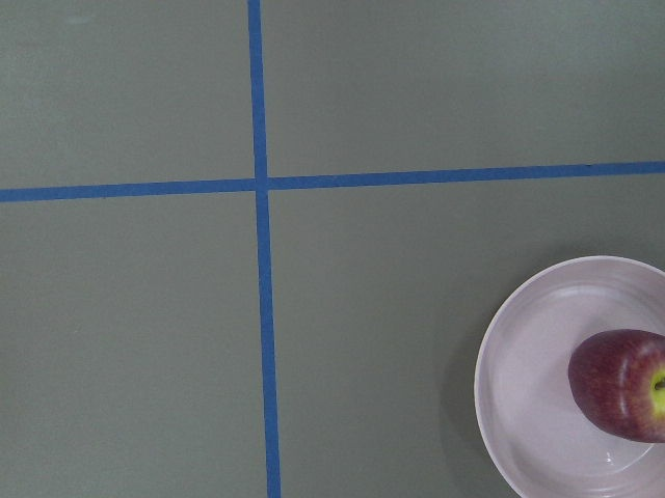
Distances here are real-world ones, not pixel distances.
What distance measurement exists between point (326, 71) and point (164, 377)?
0.27 m

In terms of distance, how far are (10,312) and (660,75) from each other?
558 millimetres

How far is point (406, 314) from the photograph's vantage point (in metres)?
0.38

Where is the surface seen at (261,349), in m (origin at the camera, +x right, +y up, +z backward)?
(-0.055, -0.076, -0.373)

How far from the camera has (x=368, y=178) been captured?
0.39 meters

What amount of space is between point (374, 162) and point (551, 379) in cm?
21.9

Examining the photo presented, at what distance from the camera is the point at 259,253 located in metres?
0.38

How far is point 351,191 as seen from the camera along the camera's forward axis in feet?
1.27

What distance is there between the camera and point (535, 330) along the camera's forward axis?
0.38m

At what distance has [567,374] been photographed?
0.37 m

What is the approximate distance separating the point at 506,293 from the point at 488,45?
8.08 inches

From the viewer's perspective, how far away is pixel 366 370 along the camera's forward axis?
375 mm

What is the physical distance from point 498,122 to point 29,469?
453mm

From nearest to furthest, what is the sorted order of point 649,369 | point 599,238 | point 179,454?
point 649,369
point 179,454
point 599,238

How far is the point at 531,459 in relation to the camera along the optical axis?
1.197 feet

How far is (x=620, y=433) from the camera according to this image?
31.8 cm

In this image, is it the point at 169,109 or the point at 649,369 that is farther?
the point at 169,109

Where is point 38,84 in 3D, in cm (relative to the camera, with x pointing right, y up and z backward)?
(-23.4, 13.3, -38.3)

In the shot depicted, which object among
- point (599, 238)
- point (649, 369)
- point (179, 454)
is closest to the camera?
point (649, 369)

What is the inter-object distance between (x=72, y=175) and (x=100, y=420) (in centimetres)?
19.0

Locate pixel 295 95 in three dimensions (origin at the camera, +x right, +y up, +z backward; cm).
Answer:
(-3.0, 12.6, -39.0)

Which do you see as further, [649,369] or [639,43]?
[639,43]

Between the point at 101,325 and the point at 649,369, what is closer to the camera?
the point at 649,369
